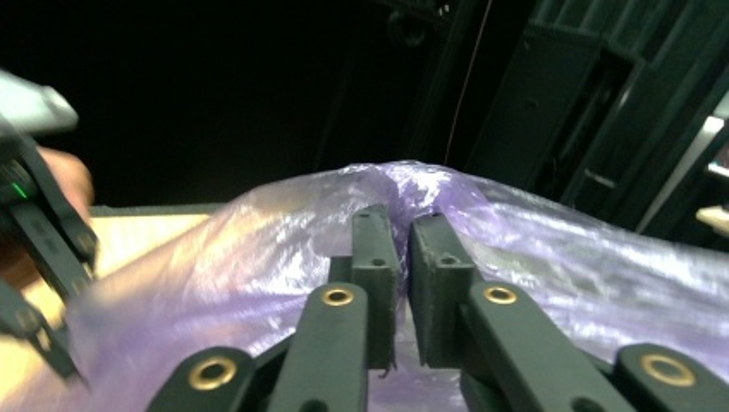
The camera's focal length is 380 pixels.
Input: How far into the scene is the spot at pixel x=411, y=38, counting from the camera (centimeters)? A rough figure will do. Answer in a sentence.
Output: It's 136 centimeters away.
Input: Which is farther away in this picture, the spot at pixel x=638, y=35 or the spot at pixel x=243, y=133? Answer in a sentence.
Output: The spot at pixel x=638, y=35, it's more distant.
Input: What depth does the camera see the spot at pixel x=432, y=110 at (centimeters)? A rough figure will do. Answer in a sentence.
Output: It's about 144 centimeters away.
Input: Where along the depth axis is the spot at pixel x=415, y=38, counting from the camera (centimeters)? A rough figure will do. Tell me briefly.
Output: Around 136 centimeters.
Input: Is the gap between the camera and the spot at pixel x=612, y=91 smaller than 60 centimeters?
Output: nope
